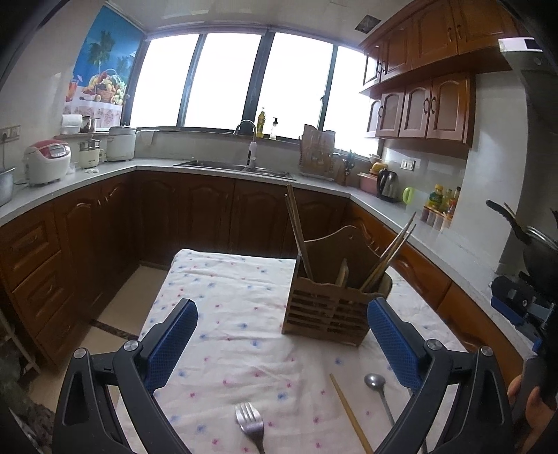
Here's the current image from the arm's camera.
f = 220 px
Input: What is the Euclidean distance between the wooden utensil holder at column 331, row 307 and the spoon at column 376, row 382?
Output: Around 14.9 centimeters.
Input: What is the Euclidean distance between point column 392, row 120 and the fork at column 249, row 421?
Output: Around 191.2 centimeters.
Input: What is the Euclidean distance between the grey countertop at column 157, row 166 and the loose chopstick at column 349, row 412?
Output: Around 155.4 centimeters.
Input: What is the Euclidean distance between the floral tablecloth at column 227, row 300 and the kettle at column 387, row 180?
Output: Around 154.6 centimeters.
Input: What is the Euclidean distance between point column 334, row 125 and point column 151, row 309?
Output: Around 206.1 centimeters.
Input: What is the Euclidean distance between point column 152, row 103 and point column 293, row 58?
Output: Around 142.0 centimeters.
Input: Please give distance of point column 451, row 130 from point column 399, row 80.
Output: Around 68.0 centimeters.
